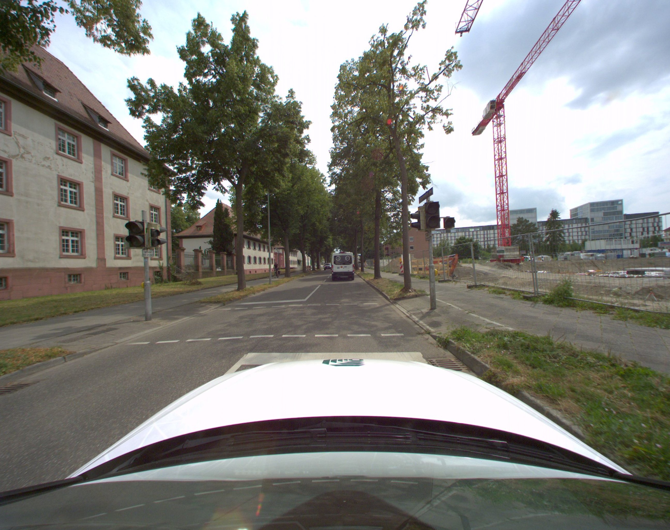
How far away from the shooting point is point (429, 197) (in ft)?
24.1

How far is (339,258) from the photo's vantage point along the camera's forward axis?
69.7 feet

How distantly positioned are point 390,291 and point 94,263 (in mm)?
21507

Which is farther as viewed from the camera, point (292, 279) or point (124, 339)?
point (292, 279)

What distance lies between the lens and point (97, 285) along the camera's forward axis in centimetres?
1851

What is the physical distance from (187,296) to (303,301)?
6.98 meters

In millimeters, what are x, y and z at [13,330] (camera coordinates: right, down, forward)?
(-8382, 1694, 6432)

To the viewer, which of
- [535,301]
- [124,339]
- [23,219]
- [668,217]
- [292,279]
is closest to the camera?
[668,217]

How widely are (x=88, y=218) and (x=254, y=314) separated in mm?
18887

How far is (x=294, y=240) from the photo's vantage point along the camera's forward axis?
3886 cm

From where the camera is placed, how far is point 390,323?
6229mm

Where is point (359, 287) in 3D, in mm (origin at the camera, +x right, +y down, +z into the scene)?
(1262, 1497, 16139)

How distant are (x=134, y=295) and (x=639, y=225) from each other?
18481 mm

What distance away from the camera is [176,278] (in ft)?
88.1

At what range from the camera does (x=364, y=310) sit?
8199mm

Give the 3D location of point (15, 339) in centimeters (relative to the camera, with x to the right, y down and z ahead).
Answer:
(-720, 167, 557)

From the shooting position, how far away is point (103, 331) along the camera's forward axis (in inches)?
250

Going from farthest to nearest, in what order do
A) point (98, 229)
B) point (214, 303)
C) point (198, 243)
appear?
point (198, 243) → point (98, 229) → point (214, 303)

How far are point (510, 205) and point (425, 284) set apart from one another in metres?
66.3

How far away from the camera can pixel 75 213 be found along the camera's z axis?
17.1 metres

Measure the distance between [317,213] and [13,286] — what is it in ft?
86.7

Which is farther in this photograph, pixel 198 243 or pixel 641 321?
pixel 198 243
